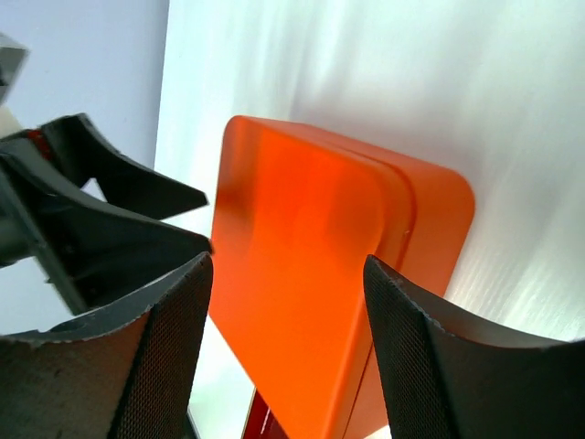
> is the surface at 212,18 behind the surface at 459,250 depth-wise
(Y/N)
Y
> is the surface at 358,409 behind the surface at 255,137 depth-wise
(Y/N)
N
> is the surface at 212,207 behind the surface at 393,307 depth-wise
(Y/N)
Y
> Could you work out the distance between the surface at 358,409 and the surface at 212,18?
about 0.452m
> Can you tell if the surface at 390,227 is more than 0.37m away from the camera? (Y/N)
N
